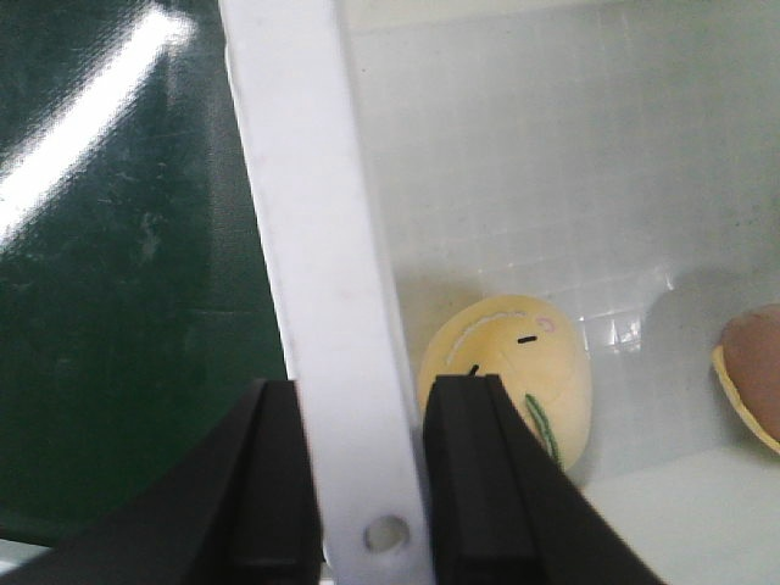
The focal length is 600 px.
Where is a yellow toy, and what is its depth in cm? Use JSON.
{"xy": [524, 366], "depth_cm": 25.6}
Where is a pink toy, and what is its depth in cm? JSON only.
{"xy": [751, 384], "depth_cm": 30.9}
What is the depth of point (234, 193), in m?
0.305
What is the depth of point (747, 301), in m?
0.344
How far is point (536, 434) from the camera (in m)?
0.245
